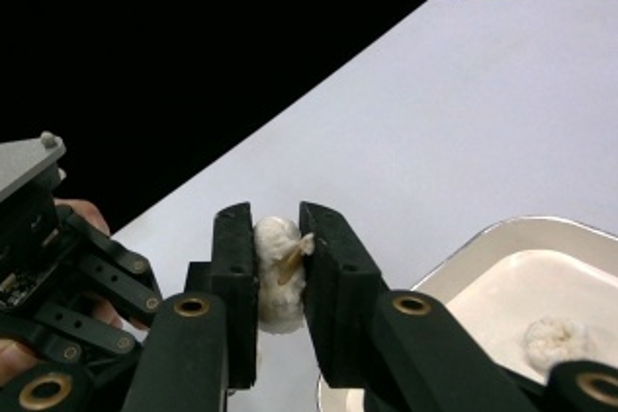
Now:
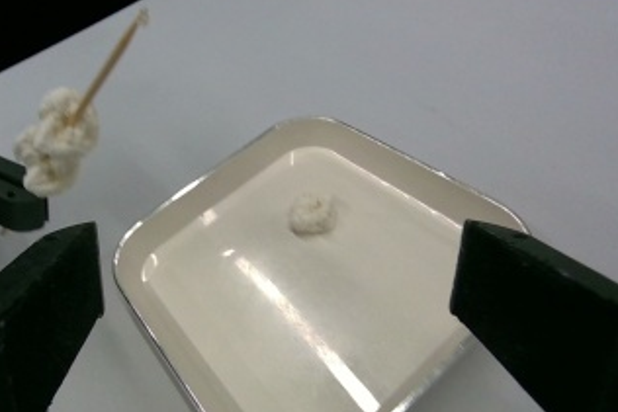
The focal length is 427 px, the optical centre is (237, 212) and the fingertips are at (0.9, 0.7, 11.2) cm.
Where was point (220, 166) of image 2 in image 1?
[423, 281]
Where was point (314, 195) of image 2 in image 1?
[557, 323]
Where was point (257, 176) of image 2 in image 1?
[468, 288]
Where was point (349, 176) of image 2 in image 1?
[604, 292]
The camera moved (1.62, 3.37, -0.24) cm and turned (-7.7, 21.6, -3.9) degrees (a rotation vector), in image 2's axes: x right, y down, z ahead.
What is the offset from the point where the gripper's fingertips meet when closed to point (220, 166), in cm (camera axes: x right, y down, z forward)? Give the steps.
Same point in image 1: (423, 281)
Lens distortion: small
Corrected for the turn = (423, 281) rotated by (7.7, -21.6, 3.9) degrees = (248, 225)
Shift in y = 225 - 166 = 59 px
Pixels from centre = 225 - 212 = 13 px
Depth = (focal length · move down - pixels from centre · move ahead) / shift = (427 · 3.37 - 13 · (-0.24)) / 59 = (1438.99 - (-3.12)) / 59 = 1442.11 / 59 = 24.4 cm
Right of the camera = (x - centre x) · depth / focal length = (220 - 237) · 24.4 / 427 = -1.0 cm
Down from the camera = (y - centre y) · depth / focal length = (166 - 212) · 24.4 / 427 = -2.6 cm
Offset = (right, down, depth) - fingertips = (-1.0, -2.6, 24.4) - (0.9, 0.7, 11.2) = (-1.9, -3.3, 13.2) cm
Is that point where the fingertips would close? no
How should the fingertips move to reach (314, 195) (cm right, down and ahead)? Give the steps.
Same point in image 1: (557, 323)
Lens distortion: small
Corrected for the turn = (557, 323) rotated by (7.7, -21.6, 3.9) degrees = (344, 262)
Shift in y = 262 - 195 = 67 px
Pixels from centre = 262 - 212 = 50 px
Depth = (focal length · move down - pixels from centre · move ahead) / shift = (427 · 3.37 - 50 · (-0.24)) / 67 = (1438.99 - (-12)) / 67 = 1450.99 / 67 = 21.7 cm
Right of the camera = (x - centre x) · depth / focal length = (314 - 237) · 21.7 / 427 = 3.9 cm
Down from the camera = (y - centre y) · depth / focal length = (195 - 212) · 21.7 / 427 = -0.9 cm
Offset = (right, down, depth) - fingertips = (3.9, -0.9, 21.7) - (0.9, 0.7, 11.2) = (3.0, -1.6, 10.5) cm
Is that point where the fingertips would close? no
